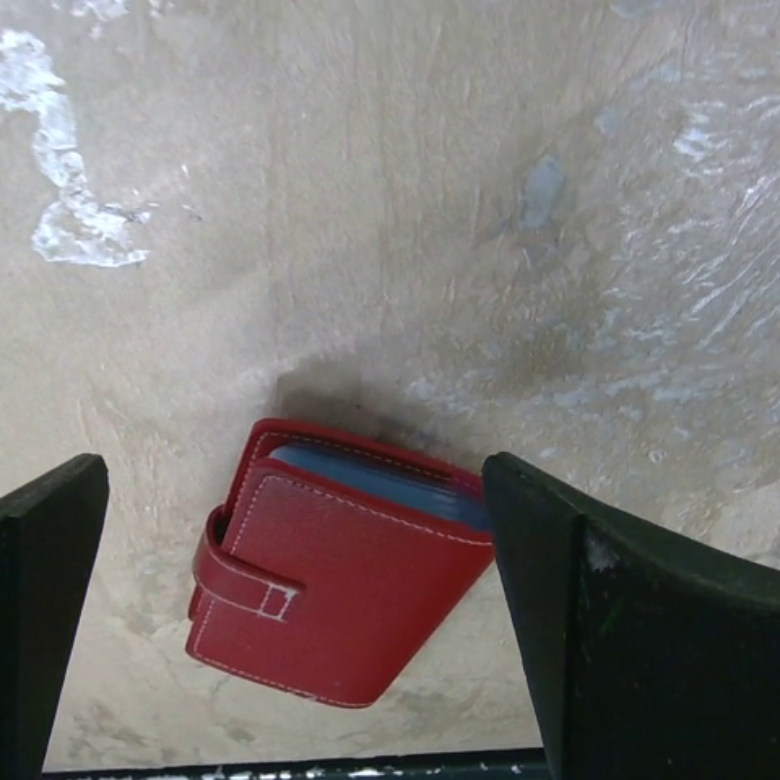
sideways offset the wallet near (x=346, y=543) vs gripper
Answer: 1.4 cm to the right
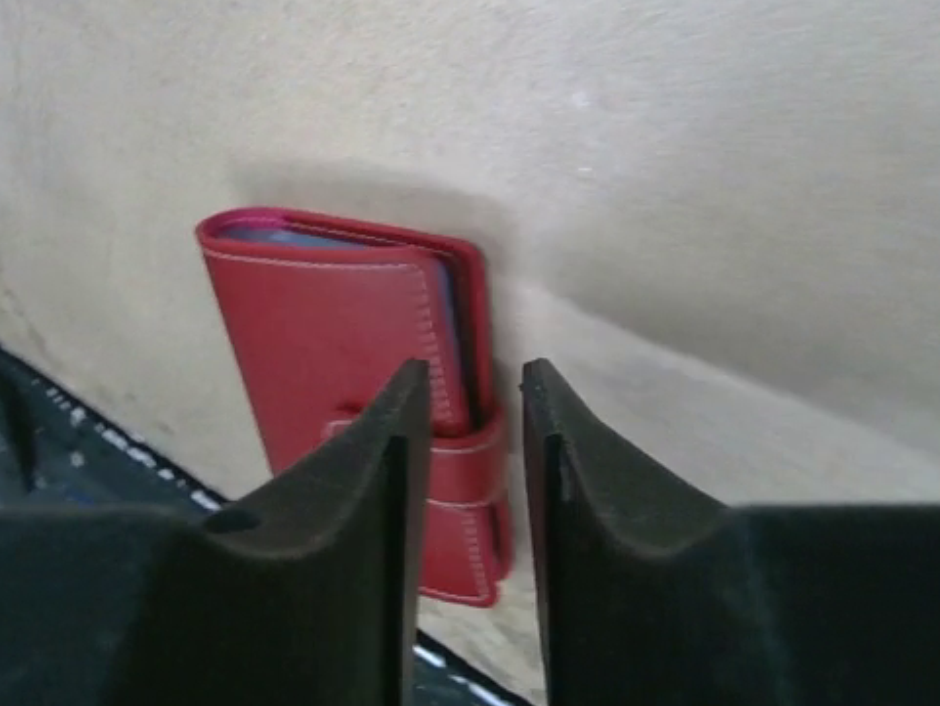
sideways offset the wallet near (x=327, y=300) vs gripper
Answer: 3.3 cm to the left
